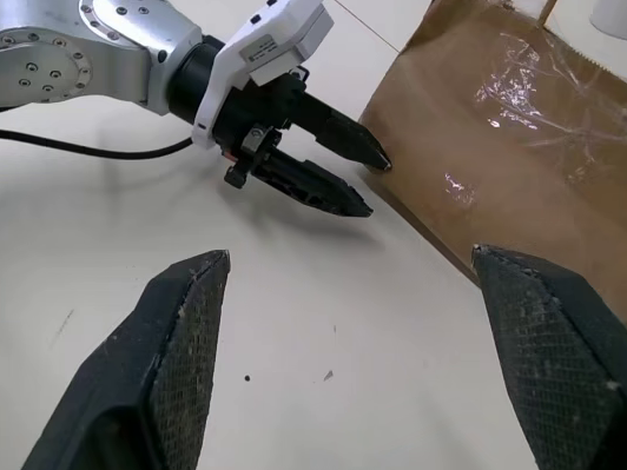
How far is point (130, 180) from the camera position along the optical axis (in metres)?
0.329

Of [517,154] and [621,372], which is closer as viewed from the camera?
[621,372]

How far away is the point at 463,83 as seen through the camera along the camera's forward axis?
0.279 meters

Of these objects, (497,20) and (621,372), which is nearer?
(621,372)

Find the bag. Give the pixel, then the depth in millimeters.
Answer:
(521, 174), 260 millimeters

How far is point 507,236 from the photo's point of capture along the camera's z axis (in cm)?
26.4

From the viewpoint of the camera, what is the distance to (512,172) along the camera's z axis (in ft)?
0.863

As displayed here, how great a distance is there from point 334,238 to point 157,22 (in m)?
0.165

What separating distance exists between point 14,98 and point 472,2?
0.267 m

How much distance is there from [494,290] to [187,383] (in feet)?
0.202

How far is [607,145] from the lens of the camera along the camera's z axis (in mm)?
230

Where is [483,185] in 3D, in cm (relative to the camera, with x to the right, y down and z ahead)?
(9.9, -2.9, 27.2)

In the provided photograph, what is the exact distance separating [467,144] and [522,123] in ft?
0.107

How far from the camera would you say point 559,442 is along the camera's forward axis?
71mm

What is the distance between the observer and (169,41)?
0.253 meters

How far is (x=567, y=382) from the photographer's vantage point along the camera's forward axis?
68 mm

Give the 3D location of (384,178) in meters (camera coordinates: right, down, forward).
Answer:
(0.048, -0.038, 0.318)

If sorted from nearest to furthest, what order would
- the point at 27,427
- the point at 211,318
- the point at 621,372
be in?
1. the point at 621,372
2. the point at 211,318
3. the point at 27,427
